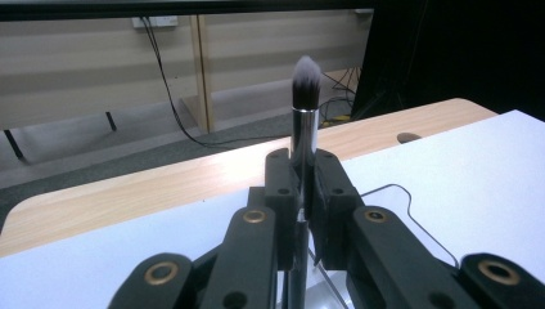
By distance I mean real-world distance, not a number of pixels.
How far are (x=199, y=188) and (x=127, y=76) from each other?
1.066m

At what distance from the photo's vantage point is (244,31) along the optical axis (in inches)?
53.47

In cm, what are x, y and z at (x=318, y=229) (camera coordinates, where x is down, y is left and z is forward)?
(2.3, -1.4, 8.7)

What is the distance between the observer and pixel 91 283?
0.741ft

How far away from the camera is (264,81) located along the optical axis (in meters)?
1.576

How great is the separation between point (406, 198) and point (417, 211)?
20 millimetres

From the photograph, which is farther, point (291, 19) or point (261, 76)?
point (261, 76)

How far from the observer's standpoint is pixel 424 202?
322 millimetres

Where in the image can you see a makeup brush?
(306,97)

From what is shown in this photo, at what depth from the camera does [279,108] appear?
1.893 m

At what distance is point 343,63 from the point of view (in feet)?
5.867

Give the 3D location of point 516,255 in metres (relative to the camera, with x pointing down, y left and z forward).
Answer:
(0.100, -0.240, 0.274)

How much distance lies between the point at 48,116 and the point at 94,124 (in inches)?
20.69

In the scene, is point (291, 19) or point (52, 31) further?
point (291, 19)

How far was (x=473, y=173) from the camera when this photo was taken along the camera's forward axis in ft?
1.216

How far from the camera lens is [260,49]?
4.765 feet

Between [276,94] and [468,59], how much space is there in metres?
1.203

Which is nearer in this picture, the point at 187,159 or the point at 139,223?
the point at 139,223
